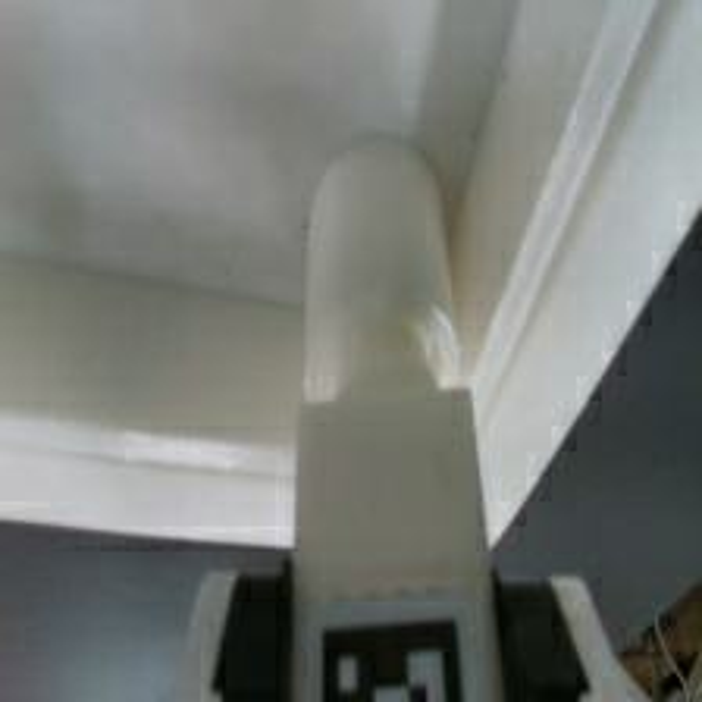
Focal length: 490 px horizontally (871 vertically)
the leg at (377, 236) distance from pixel (644, 653): 252.9 centimeters
Euclidean pixel (421, 236)–pixel (587, 502): 13.6 centimeters
pixel (108, 148) z-depth: 10.7 centimeters
line length pixel (227, 104) to pixel (108, 148): 2.7 centimeters
measured distance pixel (139, 67) to pixel (355, 183): 4.6 centimeters
the leg at (377, 236) camera range: 10.1 centimeters
pixel (644, 653) or pixel (355, 183) farther away: pixel (644, 653)
